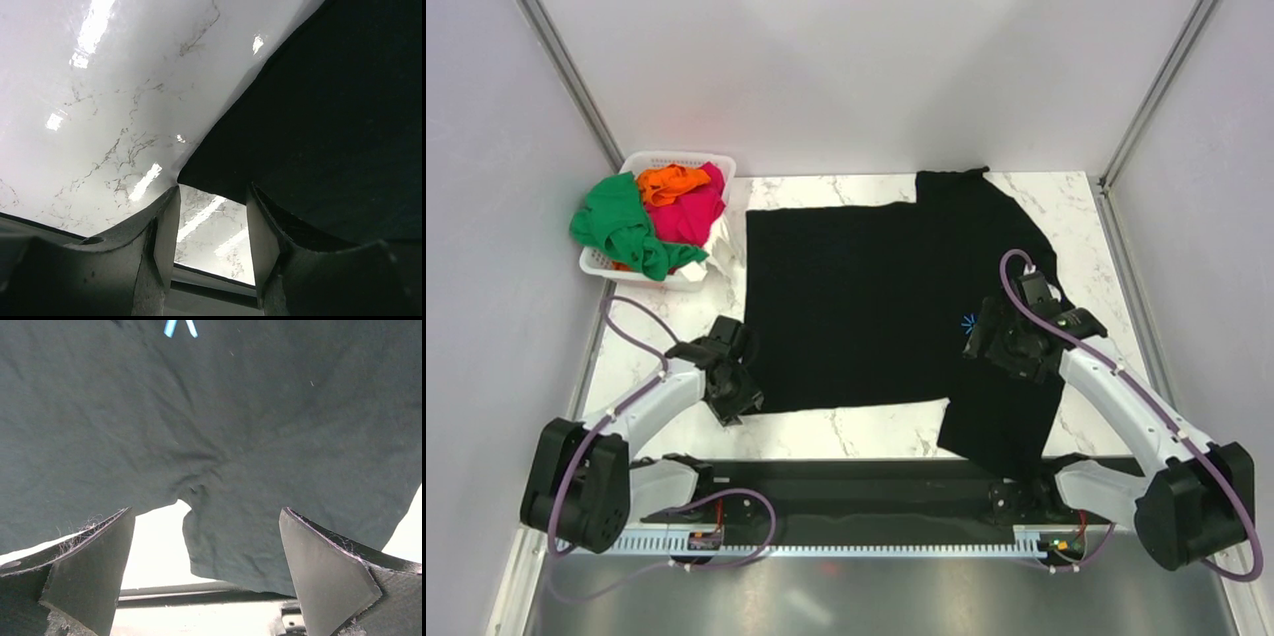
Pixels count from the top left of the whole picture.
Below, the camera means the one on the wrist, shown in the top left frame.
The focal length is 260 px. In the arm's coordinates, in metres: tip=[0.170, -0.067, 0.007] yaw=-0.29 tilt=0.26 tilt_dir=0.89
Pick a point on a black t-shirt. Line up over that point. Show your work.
Black t-shirt: at (330, 118)
Spot straight below the gripper: (211, 190)
Gap right in the picture ≈ 0.059 m
Gap up in the picture ≈ 0.045 m
Picture right, in the arm's axes = (cos(yaw), sin(yaw)) = (cos(-0.29), sin(-0.29)) = (0.958, -0.286)
Picture up, in the arm's axes = (-sin(yaw), cos(yaw)) = (0.286, 0.958)
Move = gap right * picture right + gap up * picture up = 0.059 * (0.958, -0.286) + 0.045 * (0.286, 0.958) = (0.069, 0.026) m
Goal = tip + move = (0.170, -0.067) + (0.069, 0.026) = (0.239, -0.041) m
Length of the move = sqrt(0.069^2 + 0.026^2) = 0.074 m
Lined up to begin with (within 0.02 m)? 0.074 >= 0.02, so no
